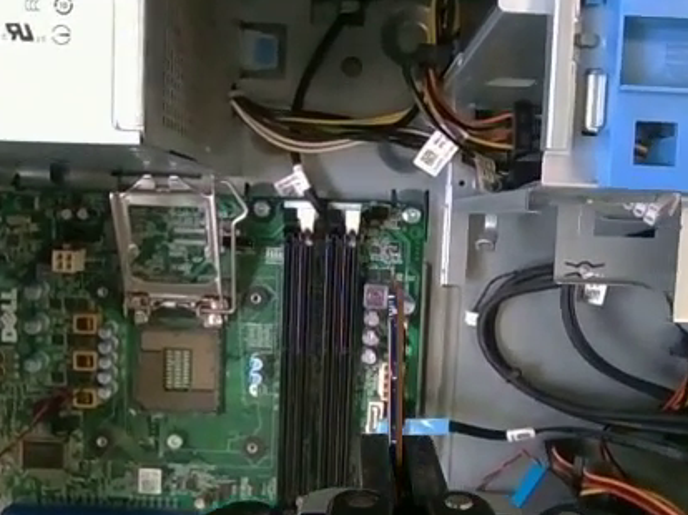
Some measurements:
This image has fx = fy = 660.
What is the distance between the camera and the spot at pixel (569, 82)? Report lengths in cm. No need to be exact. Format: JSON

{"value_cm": 17}

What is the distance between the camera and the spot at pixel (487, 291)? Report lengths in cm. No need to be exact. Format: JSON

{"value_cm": 33}

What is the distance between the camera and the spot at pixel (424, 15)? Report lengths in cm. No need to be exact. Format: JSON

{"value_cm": 32}

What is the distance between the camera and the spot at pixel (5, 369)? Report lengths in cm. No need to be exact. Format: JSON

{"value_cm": 32}

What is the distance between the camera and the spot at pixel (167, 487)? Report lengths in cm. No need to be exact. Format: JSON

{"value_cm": 32}

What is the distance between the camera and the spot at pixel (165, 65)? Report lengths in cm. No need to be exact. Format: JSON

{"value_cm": 19}

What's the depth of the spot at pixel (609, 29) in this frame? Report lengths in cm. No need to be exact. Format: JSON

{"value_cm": 16}

